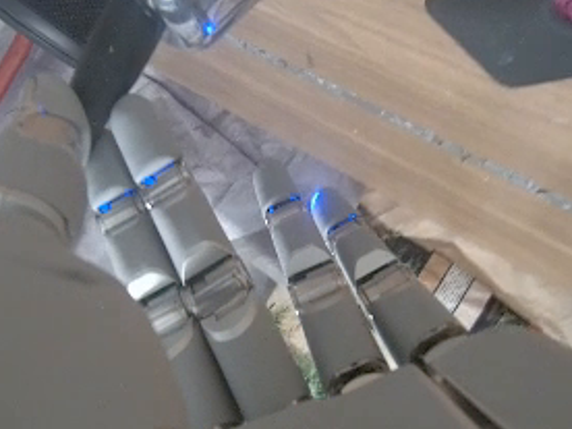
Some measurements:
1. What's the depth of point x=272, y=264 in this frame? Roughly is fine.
64 centimetres.
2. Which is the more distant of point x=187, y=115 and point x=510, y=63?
Point x=187, y=115.
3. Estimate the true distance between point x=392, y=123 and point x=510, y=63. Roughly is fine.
17 centimetres.
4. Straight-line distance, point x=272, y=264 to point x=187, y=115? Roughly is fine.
25 centimetres.
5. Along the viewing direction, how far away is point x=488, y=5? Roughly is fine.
20 centimetres.
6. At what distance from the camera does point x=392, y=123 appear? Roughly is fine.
39 centimetres.
